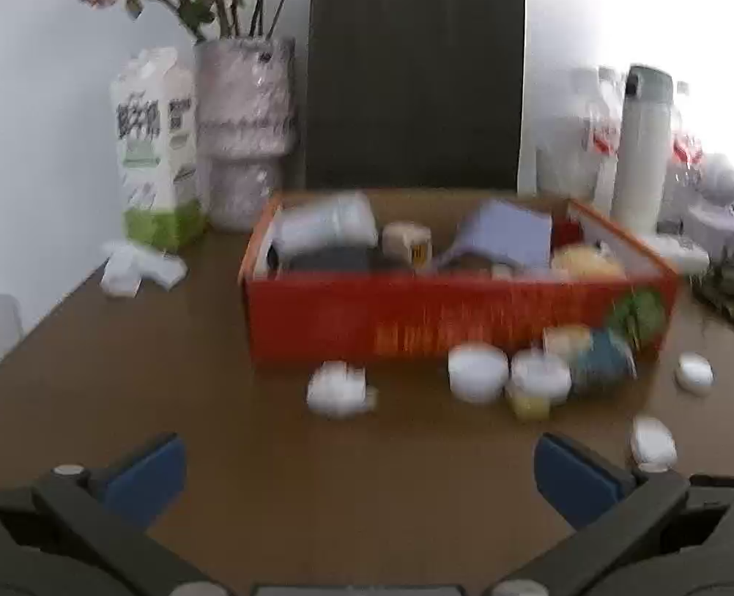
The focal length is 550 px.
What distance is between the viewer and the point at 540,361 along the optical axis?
1.168ft

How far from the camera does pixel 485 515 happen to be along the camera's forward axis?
0.851ft

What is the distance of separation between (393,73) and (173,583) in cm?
60.4

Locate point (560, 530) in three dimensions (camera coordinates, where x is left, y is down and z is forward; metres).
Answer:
(-0.098, 0.117, 0.247)

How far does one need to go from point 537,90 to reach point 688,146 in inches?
9.20

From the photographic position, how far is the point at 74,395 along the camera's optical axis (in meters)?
0.344

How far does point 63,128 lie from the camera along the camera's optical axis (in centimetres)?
72.5

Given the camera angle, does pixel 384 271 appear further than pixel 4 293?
No

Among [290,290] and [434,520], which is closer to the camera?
[434,520]

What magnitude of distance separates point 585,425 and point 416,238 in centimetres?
26.0

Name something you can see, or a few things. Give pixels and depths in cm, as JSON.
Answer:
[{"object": "red cardboard box", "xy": [440, 315], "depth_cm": 36.7}, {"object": "dark paper bag", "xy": [415, 79], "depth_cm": 58.8}, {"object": "brown tabletop", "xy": [73, 340], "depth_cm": 41.2}, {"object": "small printed cube", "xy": [407, 245], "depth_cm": 51.9}, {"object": "milk carton", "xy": [154, 150], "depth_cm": 55.7}]

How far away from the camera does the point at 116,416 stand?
0.326 meters

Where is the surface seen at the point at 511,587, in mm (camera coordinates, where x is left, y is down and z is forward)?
(-18, 36, 60)

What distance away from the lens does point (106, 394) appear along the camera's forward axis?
0.347 metres

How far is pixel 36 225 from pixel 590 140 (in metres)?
0.865

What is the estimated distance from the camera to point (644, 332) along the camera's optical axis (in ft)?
1.266

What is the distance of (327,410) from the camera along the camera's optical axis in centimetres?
33.4

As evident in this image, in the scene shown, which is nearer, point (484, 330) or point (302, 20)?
point (484, 330)
